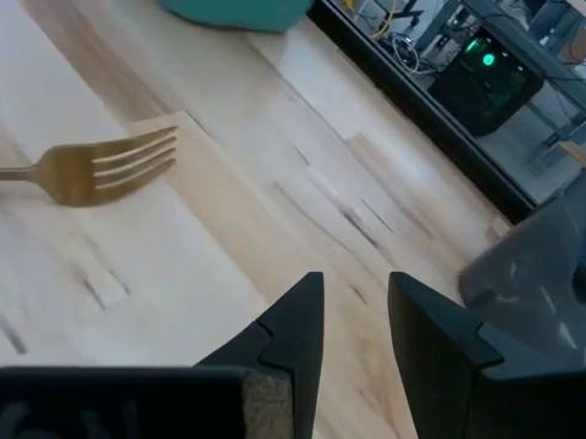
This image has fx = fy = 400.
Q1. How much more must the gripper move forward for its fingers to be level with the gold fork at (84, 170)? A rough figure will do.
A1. About 5 centimeters along the axis.

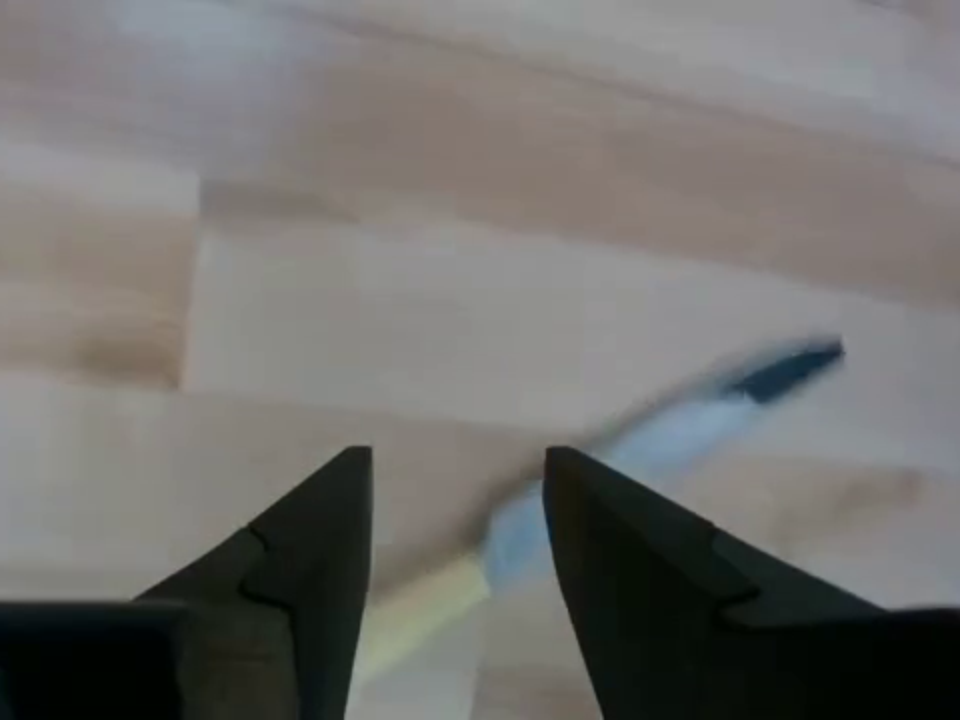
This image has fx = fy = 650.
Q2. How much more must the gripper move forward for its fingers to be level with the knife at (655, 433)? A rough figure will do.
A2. About 5 centimeters along the axis.

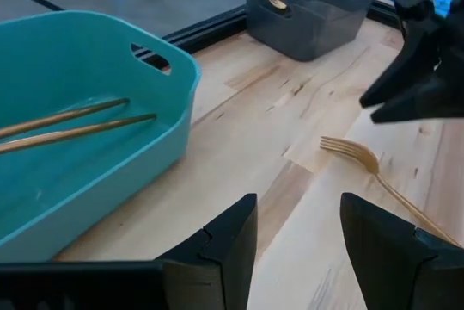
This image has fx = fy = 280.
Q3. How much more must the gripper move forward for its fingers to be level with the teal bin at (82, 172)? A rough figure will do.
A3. About 10 centimeters along the axis.

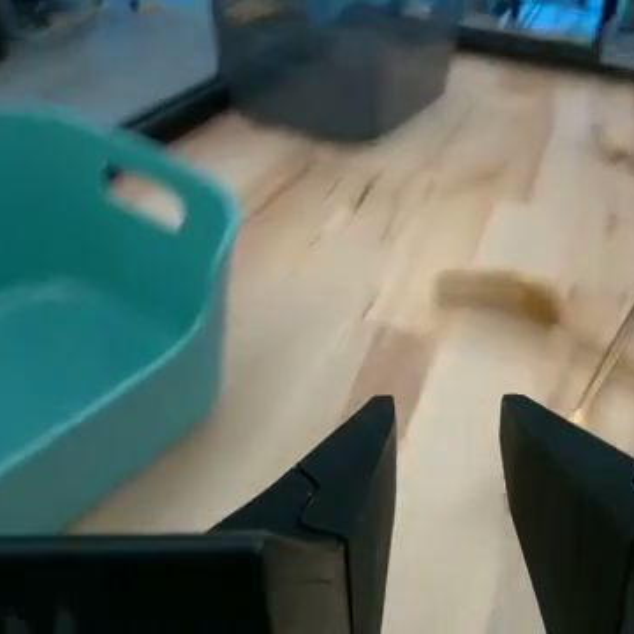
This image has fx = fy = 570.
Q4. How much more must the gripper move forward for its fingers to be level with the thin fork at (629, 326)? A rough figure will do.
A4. About 16 centimeters along the axis.

